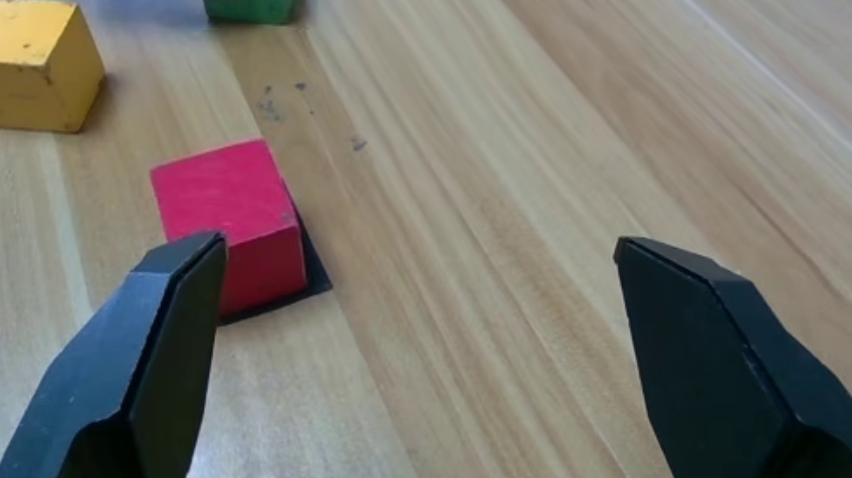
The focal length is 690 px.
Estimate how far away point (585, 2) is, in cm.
34.0
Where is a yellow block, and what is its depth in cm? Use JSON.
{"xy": [27, 60], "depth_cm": 25.7}
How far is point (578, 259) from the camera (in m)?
0.253
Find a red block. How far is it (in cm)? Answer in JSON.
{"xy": [227, 189], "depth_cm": 22.3}
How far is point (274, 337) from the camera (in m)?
0.234
